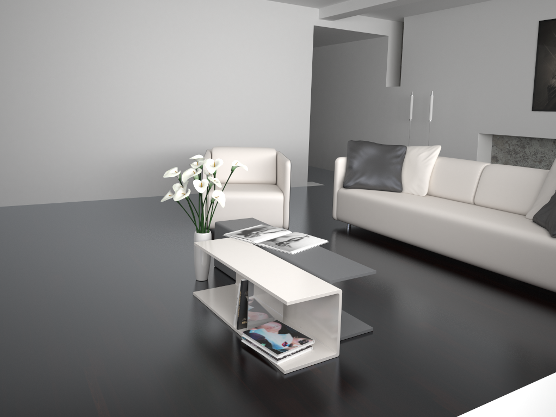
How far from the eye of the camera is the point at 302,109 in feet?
21.6

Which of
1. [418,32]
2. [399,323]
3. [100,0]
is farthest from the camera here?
[418,32]

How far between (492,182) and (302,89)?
3.33m

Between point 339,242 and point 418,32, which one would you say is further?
point 418,32

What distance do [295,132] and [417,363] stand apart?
15.5ft

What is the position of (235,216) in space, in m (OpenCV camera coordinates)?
(-0.36, 0.07, 4.11)

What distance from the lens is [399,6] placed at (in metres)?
6.10

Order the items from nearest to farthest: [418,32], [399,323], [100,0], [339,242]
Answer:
[399,323]
[339,242]
[100,0]
[418,32]

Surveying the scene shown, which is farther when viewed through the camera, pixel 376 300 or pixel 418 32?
pixel 418 32

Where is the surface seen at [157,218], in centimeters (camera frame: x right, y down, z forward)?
(-116, 10, 468)

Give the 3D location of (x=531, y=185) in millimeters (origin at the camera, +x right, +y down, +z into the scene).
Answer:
(1898, -173, 3596)

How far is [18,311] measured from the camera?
2.60 metres

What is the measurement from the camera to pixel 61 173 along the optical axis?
5178 mm

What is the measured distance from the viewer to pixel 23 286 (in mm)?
2934

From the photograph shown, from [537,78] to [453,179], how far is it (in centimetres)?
213

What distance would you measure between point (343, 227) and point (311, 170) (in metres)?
4.03

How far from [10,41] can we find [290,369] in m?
4.42

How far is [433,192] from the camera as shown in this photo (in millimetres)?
4286

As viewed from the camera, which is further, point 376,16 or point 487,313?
point 376,16

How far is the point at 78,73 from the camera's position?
5034 millimetres

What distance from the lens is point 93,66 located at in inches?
201

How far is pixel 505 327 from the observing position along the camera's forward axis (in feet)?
8.60

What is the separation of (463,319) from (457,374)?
1.98ft
